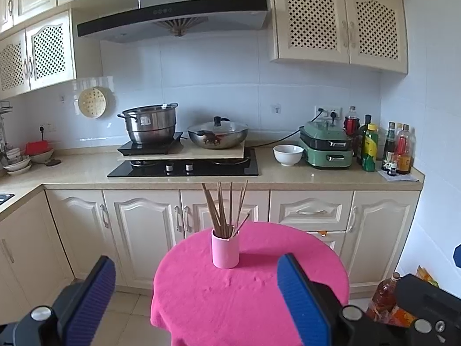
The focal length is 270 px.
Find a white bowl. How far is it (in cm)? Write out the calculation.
Location: (288, 153)
Endpoints: (273, 155), (302, 155)
Span in the image = 302 - 273 = 29 px
Physical span ≈ 14.3 cm
Depth = focal length * physical span / span in the image = 270 * 14.3 / 29 = 133.1 cm
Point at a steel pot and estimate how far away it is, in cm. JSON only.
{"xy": [149, 124], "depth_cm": 132.2}
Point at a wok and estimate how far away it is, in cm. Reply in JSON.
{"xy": [218, 133], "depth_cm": 126.1}
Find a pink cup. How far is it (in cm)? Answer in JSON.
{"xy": [224, 249], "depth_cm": 74.5}
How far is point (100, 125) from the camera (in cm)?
177.1
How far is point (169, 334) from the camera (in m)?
1.287
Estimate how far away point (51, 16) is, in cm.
119.4
